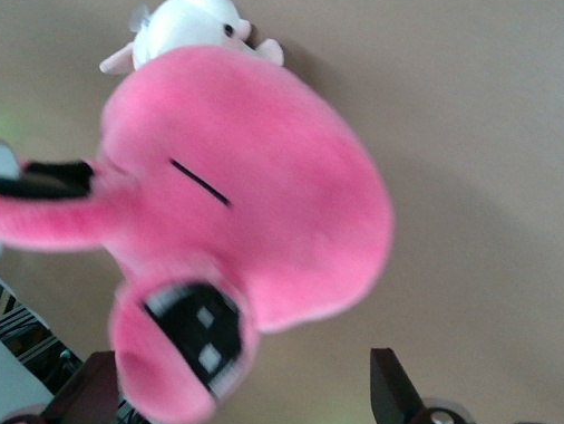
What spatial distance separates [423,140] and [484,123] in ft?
0.204

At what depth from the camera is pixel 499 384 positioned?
52.1 centimetres

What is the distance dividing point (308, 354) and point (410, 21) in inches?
17.48

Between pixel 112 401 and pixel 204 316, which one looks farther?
pixel 204 316

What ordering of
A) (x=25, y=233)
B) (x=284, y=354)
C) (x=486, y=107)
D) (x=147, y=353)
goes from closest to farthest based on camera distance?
1. (x=147, y=353)
2. (x=25, y=233)
3. (x=486, y=107)
4. (x=284, y=354)

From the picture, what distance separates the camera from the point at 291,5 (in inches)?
18.87

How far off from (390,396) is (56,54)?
689 mm

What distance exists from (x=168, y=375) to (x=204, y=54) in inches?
7.55

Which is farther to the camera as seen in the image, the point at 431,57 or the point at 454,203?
the point at 454,203

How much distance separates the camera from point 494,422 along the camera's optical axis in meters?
0.538

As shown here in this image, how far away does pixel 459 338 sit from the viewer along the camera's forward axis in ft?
1.716

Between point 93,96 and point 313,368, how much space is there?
51.0cm

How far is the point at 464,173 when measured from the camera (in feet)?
1.527

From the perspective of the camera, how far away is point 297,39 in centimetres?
48.8

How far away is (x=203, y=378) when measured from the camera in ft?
0.686

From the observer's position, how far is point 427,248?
50.5 centimetres

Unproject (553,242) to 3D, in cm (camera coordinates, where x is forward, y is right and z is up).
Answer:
(45.3, 28.2, -3.2)

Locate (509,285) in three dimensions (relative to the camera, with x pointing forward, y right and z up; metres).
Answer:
(0.482, 0.252, -0.081)

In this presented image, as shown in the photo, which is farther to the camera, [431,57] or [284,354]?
[284,354]

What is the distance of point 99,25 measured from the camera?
583 millimetres

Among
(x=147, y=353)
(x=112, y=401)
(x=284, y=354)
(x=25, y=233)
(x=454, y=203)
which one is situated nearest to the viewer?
(x=112, y=401)

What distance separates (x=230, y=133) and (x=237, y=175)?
0.088ft

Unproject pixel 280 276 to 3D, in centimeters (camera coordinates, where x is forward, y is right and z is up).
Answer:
(28.0, -0.1, -4.1)
